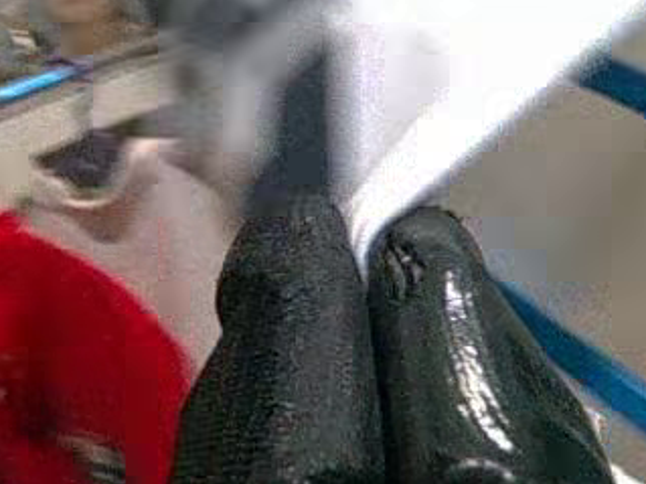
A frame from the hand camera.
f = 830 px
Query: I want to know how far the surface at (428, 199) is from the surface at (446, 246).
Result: roughly 1.6 cm
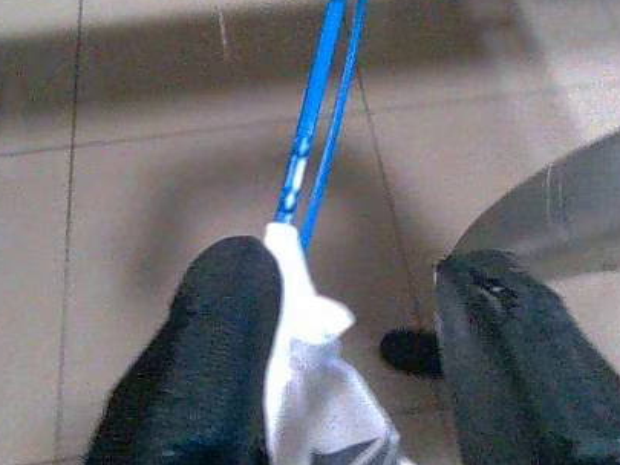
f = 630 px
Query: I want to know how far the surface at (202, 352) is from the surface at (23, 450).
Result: roughly 97.5 cm
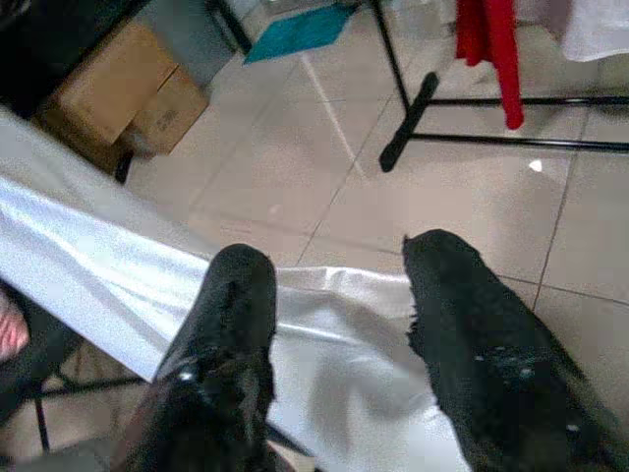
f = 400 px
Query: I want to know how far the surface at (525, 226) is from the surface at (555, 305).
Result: roughly 17.4 cm
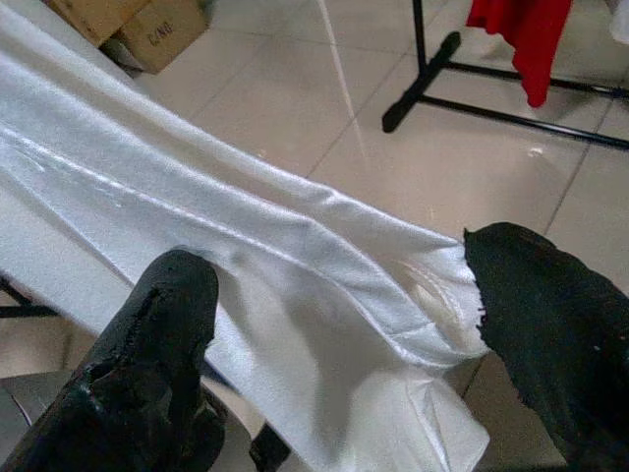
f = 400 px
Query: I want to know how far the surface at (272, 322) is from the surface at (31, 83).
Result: roughly 8.0 cm
